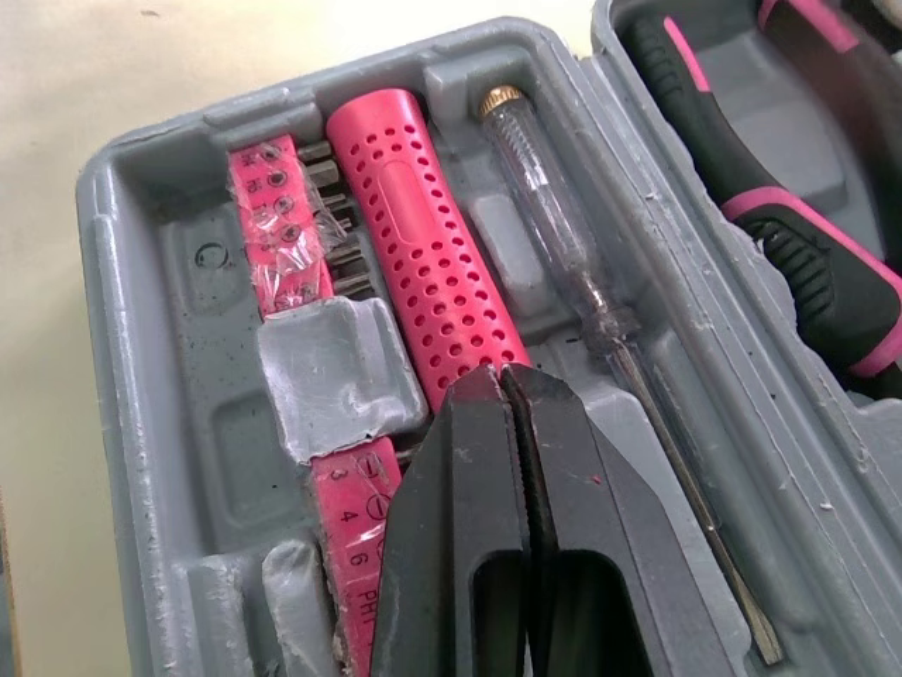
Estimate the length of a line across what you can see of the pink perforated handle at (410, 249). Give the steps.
True size ≈ 2.0 cm
Opposite edges: (379, 263), (465, 225)
Apparent size = √((465 − 379)² + (263 − 225)²) = 94 px
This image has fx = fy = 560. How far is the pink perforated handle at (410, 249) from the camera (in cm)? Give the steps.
Distance from the camera = focal length × true size / apparent size = 560 × 2.0 / 94 = 11.9 cm
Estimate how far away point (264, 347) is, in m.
0.109
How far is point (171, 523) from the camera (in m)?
0.101
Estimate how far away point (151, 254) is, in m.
0.127
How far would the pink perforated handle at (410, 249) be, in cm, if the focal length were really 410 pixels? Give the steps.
Distance from the camera = focal length × true size / apparent size = 410 × 2.0 / 94 = 8.7 cm
